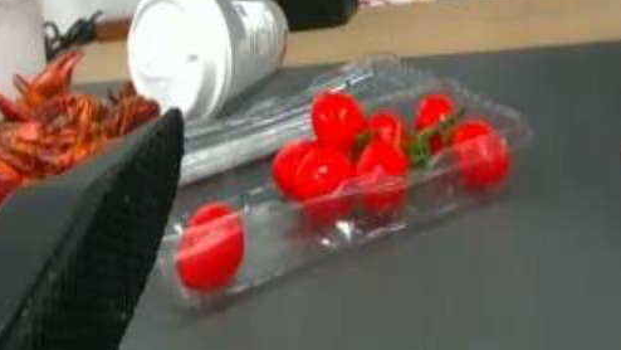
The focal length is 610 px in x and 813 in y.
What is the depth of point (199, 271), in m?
0.274
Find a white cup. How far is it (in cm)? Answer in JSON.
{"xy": [204, 45], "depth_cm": 45.9}
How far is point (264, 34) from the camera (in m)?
0.546
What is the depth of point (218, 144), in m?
0.434
